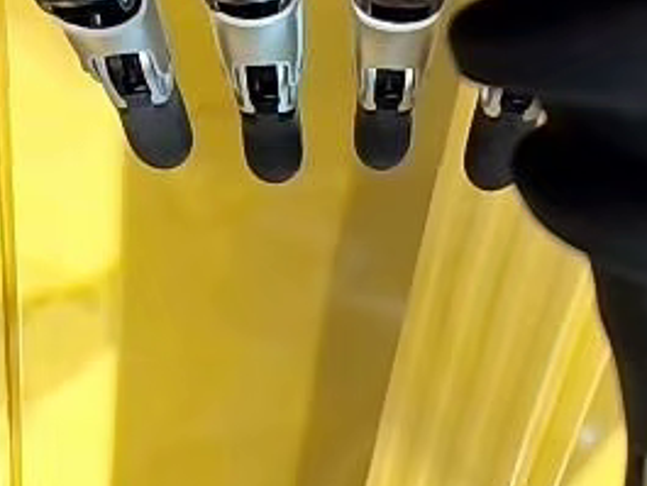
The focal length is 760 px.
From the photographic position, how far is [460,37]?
0.07 m

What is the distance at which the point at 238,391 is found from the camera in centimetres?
65.1

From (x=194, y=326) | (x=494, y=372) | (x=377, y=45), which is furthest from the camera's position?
(x=194, y=326)

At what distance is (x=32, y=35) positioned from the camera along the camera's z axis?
1.534 feet

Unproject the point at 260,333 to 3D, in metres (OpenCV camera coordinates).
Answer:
(-0.054, 0.078, 0.648)

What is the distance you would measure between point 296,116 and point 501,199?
0.06 metres

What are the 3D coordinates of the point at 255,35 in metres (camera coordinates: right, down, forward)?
(-0.013, -0.039, 0.150)

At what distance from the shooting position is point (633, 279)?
64mm

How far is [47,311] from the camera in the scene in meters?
0.51

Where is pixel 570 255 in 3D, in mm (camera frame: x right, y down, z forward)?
(61, 3, 192)

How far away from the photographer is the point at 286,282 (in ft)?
2.13

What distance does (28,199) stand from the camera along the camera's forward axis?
0.48 meters

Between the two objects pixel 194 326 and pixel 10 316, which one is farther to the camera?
pixel 194 326

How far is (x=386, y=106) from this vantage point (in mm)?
176

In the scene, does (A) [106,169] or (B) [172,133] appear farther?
(A) [106,169]

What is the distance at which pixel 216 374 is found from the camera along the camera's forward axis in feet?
2.06

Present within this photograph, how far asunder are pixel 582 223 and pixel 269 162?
125mm

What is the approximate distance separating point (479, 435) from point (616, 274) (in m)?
0.16

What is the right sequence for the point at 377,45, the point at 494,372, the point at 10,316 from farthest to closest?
the point at 10,316 → the point at 494,372 → the point at 377,45

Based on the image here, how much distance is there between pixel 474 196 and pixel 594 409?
75mm

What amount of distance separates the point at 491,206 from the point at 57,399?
42.8 cm

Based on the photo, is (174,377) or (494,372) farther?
(174,377)

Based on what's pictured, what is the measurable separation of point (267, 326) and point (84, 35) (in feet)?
1.73
